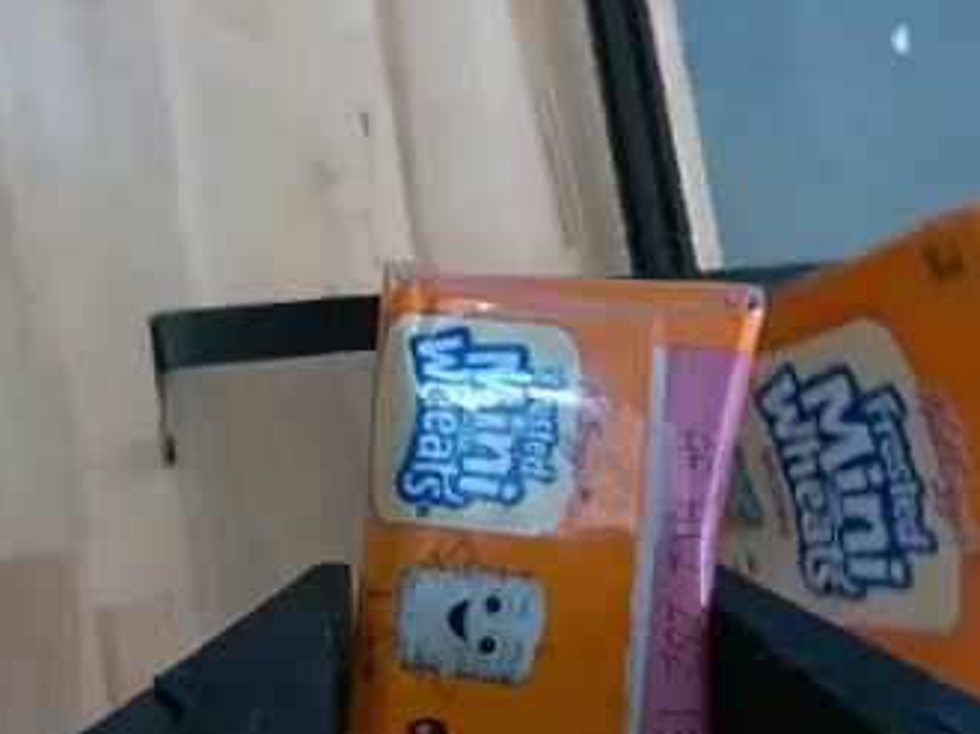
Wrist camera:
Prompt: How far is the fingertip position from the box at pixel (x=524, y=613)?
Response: 1.6 centimeters

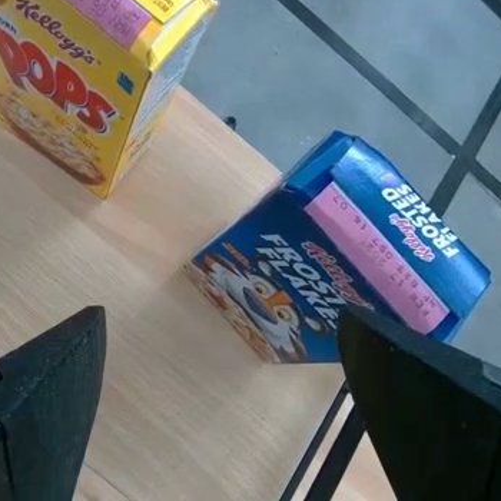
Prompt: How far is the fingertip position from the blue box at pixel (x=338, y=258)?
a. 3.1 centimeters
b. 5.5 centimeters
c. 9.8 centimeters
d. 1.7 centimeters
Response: b. 5.5 centimeters

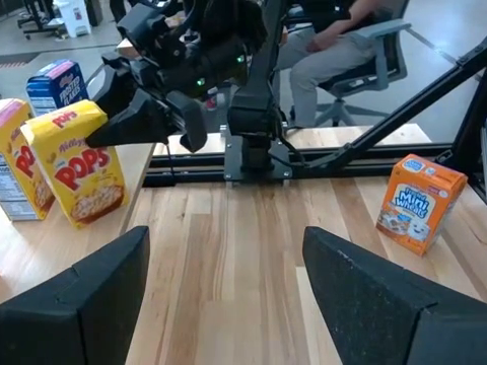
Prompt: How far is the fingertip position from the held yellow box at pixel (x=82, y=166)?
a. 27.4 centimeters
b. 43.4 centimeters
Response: a. 27.4 centimeters

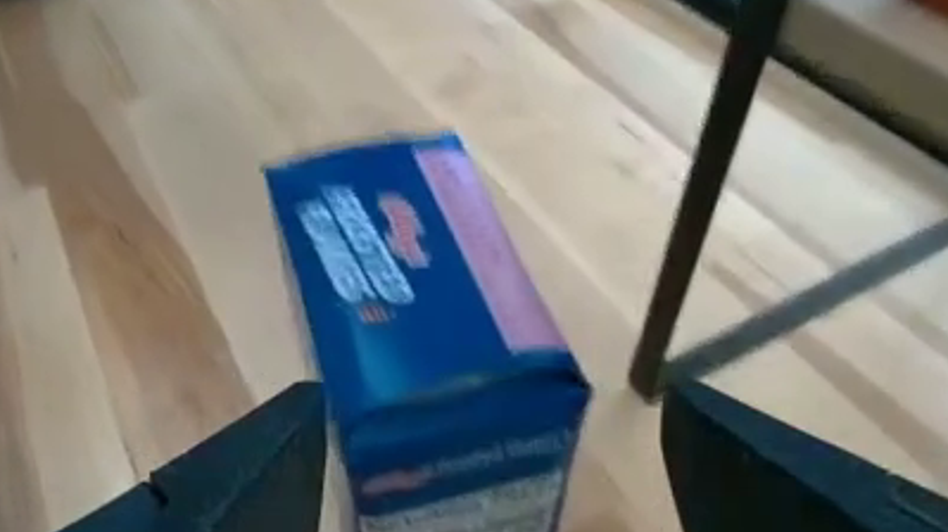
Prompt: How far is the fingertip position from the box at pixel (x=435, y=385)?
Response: 1.2 centimeters

